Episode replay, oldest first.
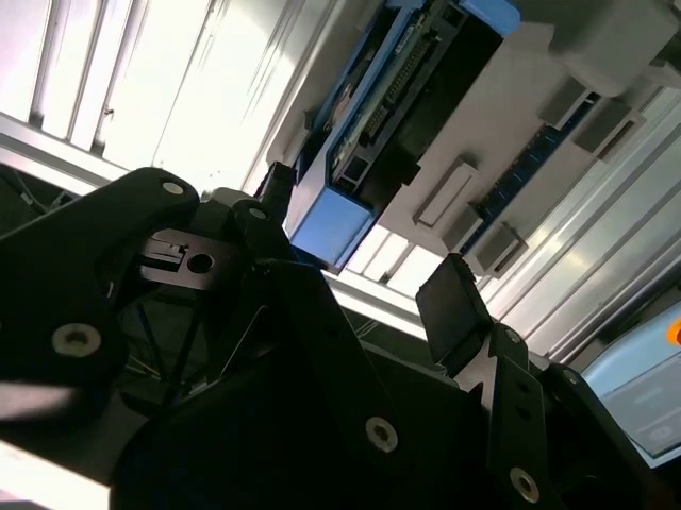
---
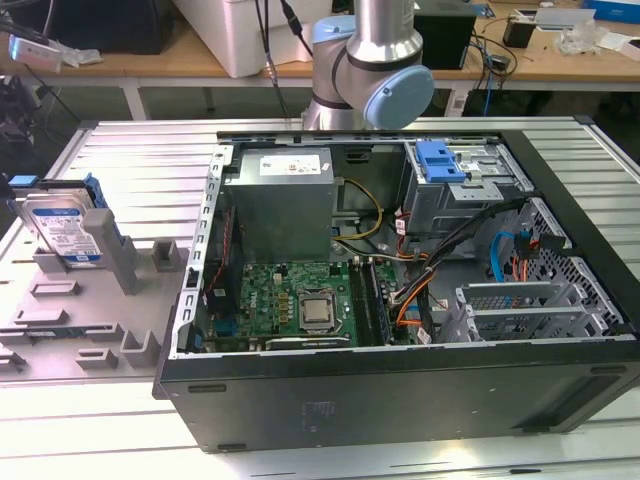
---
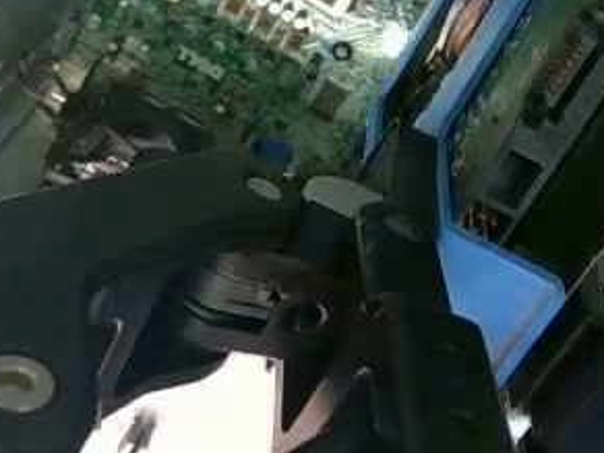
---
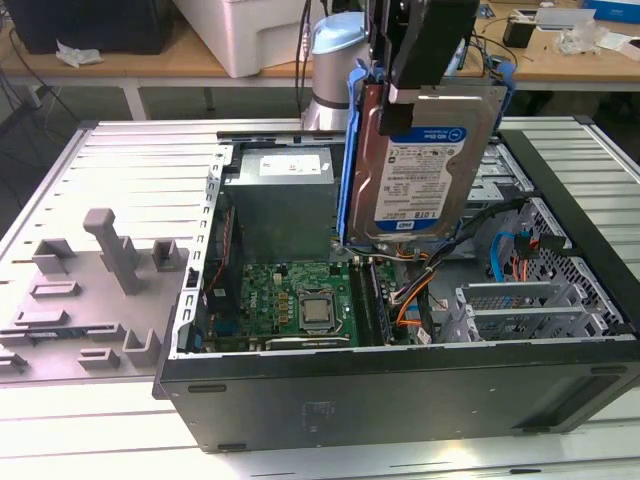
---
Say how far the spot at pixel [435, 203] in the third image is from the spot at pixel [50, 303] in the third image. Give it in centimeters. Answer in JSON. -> {"answer_cm": 6.7}
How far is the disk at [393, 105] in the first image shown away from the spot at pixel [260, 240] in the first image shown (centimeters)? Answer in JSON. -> {"answer_cm": 6.6}
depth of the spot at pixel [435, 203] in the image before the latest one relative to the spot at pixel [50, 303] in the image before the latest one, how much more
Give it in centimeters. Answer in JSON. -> {"answer_cm": 4.8}
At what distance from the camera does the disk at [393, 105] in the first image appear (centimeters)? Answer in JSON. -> {"answer_cm": 13.7}
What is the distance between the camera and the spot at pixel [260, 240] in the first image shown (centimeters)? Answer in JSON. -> {"answer_cm": 10.4}
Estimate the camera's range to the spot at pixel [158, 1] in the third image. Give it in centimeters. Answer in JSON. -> {"answer_cm": 45.6}
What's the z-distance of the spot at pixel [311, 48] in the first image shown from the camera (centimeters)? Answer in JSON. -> {"answer_cm": 26.5}
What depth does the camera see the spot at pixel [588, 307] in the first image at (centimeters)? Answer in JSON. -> {"answer_cm": 39.1}
